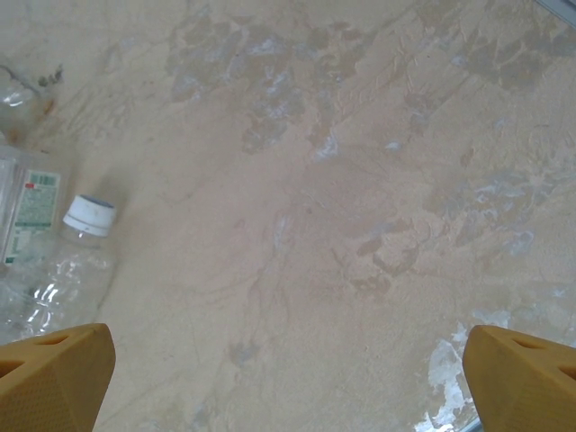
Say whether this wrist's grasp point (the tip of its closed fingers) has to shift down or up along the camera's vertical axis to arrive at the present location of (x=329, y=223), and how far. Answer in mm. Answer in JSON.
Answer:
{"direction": "up", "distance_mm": 27}

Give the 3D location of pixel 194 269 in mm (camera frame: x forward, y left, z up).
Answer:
(273, 70, -43)

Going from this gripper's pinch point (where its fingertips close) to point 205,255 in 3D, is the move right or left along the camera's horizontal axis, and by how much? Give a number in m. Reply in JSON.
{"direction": "left", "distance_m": 0.062}

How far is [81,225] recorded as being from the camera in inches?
9.81

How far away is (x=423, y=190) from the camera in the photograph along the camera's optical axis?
0.797 feet

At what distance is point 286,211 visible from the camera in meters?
0.263

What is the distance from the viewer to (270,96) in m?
0.280

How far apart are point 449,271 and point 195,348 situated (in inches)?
7.40

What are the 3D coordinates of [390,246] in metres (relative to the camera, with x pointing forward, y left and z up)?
(0.243, -0.071, -0.022)

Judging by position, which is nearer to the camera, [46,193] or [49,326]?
[49,326]

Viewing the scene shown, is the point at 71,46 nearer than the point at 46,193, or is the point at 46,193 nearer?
the point at 46,193

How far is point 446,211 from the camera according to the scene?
0.779 ft

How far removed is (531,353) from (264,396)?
21.0cm

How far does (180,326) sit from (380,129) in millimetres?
209

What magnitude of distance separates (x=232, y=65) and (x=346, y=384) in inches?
10.15

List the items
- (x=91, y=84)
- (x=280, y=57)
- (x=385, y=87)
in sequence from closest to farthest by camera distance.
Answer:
(x=385, y=87) → (x=280, y=57) → (x=91, y=84)

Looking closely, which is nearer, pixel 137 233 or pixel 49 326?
pixel 49 326

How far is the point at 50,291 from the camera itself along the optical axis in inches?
9.27

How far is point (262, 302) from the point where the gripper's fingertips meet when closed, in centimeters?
16.7

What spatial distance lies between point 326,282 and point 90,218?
174 millimetres

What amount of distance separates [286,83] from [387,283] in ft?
0.556

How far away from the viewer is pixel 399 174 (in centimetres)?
24.8

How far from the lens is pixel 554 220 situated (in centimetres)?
22.2

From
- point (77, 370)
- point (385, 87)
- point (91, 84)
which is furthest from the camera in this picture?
point (91, 84)

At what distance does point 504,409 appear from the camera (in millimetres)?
78

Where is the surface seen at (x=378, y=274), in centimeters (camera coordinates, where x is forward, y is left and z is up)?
(24.2, -6.3, -4.1)

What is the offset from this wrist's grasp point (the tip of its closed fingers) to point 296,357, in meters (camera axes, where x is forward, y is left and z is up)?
(0.152, -0.007, -0.066)
